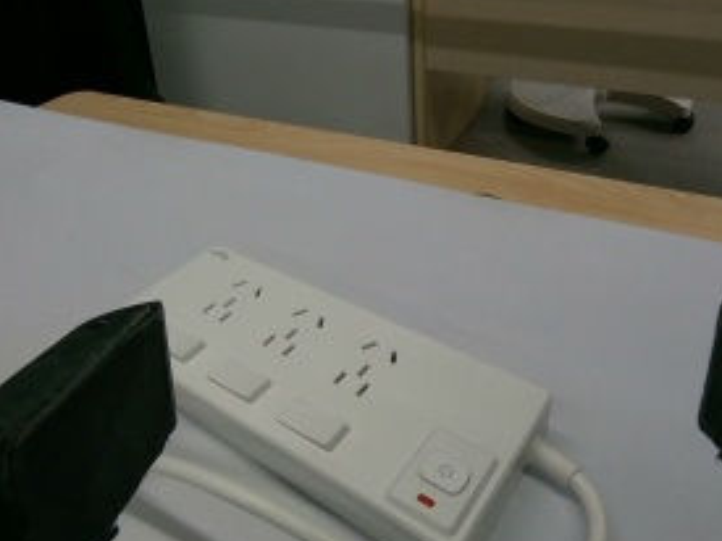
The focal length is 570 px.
the surface at (x=129, y=106) observed depth = 648 mm
the surface at (x=389, y=224) distance from viewpoint = 395 mm
the surface at (x=234, y=72) or the surface at (x=269, y=442) farther away = the surface at (x=234, y=72)
shallower of the surface at (x=292, y=185) and the surface at (x=694, y=395) = the surface at (x=694, y=395)
the surface at (x=368, y=476) depth from viewpoint = 214 mm
